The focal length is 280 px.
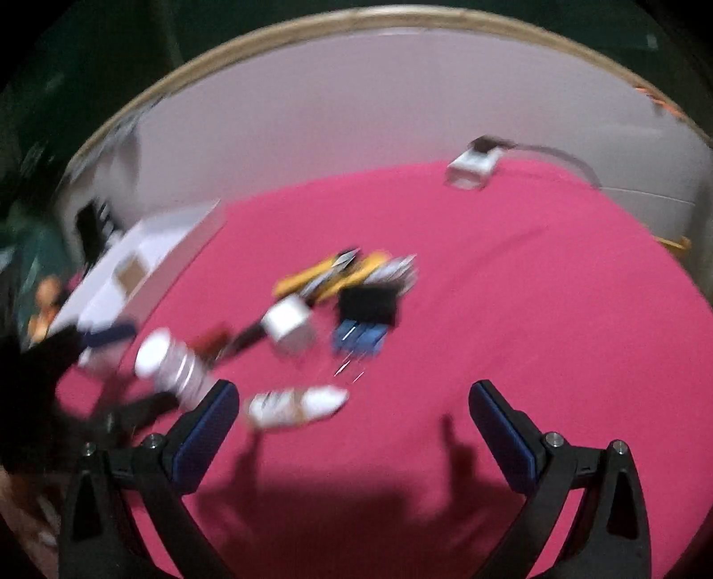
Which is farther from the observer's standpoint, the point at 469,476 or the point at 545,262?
the point at 545,262

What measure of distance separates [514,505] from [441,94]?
1.620 ft

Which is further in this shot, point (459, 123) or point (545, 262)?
point (459, 123)

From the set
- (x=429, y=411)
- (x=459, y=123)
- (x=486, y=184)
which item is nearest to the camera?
(x=429, y=411)

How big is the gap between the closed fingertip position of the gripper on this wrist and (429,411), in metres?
0.05

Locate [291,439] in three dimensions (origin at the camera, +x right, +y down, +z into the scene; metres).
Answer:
(-0.037, 0.083, 0.147)

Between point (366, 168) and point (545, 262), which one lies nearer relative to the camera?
point (545, 262)

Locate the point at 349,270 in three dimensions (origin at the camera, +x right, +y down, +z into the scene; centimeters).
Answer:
(-0.3, -2.4, 22.0)

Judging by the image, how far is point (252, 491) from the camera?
0.408ft

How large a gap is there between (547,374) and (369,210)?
261 mm

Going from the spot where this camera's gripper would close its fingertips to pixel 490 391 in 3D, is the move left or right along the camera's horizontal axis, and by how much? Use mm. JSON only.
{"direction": "right", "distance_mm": 53}

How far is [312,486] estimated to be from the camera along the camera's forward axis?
12.5cm

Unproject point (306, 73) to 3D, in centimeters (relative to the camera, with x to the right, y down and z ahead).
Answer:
(-7.0, -34.4, 30.4)

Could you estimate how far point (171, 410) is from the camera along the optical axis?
12.2 centimetres

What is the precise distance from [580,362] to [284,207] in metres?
0.39

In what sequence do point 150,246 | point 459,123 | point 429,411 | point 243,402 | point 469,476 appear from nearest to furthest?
point 469,476, point 429,411, point 243,402, point 459,123, point 150,246

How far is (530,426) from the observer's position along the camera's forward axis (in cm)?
7.1

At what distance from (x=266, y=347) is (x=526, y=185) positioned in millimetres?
393

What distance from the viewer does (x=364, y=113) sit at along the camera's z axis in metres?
0.35

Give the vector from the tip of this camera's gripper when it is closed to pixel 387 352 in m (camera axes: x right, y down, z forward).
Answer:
(0.022, -0.002, 0.049)

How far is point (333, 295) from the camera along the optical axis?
21.4 cm

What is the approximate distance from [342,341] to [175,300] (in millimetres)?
223

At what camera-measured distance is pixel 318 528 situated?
10.6cm

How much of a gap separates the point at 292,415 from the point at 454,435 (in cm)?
9.0

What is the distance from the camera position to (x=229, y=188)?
1.415 ft

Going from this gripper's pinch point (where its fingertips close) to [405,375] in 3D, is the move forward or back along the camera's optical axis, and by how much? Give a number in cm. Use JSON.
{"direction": "forward", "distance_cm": 3.5}

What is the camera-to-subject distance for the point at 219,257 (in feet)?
1.04
